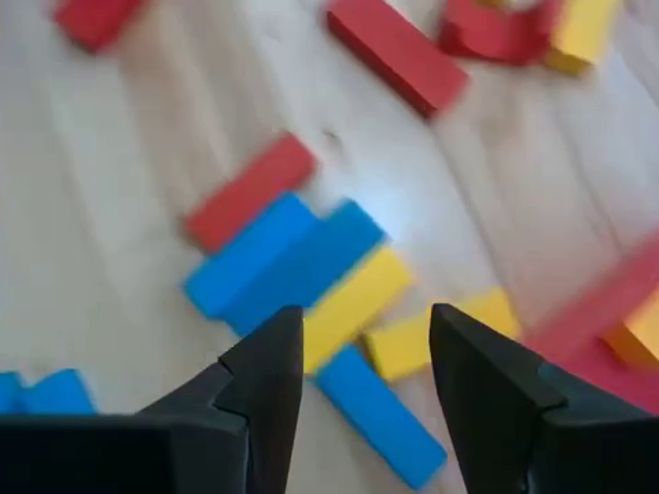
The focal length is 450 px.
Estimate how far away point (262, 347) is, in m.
0.081
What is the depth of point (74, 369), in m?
0.229
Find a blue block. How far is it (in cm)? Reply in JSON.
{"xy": [353, 389], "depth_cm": 22.4}
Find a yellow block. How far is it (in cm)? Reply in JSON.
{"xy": [365, 292], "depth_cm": 23.0}
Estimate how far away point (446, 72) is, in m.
0.248
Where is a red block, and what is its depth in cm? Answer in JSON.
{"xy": [385, 40], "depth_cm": 25.0}
